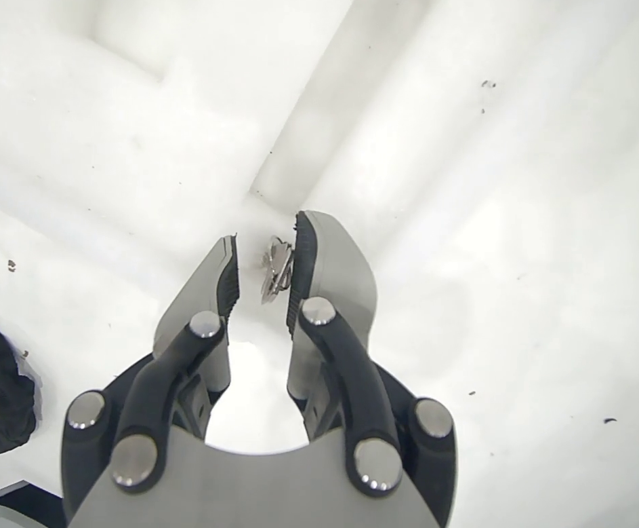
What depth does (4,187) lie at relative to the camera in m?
0.152

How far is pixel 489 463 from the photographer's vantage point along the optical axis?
0.821ft

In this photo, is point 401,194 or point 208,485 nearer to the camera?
point 208,485

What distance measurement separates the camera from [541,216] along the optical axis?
16.6 cm

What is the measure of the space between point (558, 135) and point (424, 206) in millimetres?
77

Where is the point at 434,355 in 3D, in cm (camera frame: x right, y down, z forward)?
(6.7, 5.4, 20.6)

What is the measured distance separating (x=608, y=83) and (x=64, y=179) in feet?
0.836

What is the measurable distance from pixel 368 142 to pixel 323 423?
9.4 centimetres

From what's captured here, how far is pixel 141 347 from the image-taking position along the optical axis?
0.691ft

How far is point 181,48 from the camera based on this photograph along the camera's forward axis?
10.5 centimetres

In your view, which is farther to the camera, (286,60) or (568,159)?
(568,159)

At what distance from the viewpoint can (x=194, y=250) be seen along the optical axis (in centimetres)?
17.5

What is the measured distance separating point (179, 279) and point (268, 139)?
108 mm

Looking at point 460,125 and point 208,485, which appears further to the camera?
point 460,125

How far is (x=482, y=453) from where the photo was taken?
9.66 inches

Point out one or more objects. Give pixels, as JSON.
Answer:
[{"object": "key", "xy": [276, 274]}]

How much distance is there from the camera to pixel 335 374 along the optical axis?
0.248ft

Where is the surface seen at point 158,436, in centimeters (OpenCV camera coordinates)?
(-3.1, 3.3, 6.0)
